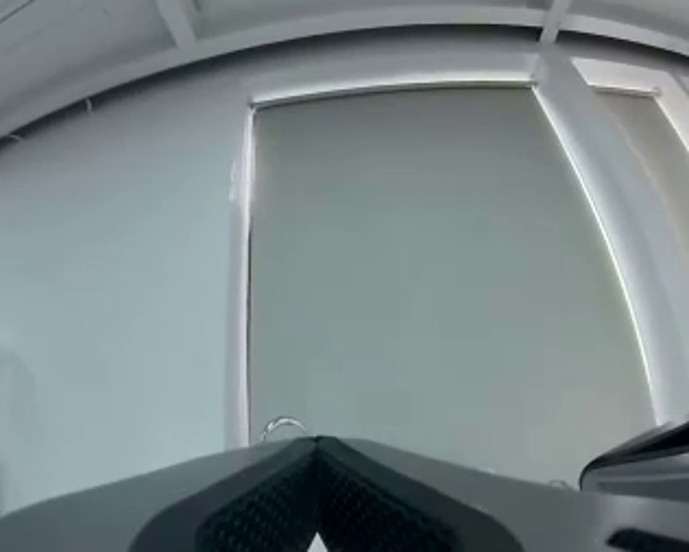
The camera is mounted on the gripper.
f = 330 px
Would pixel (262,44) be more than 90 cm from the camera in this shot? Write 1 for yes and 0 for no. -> 1
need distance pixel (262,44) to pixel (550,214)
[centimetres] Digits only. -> 154.3
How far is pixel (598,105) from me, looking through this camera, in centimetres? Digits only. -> 131.8
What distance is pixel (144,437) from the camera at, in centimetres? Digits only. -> 84.6
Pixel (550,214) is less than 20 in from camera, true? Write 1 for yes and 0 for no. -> 0
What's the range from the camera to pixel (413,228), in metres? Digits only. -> 1.273
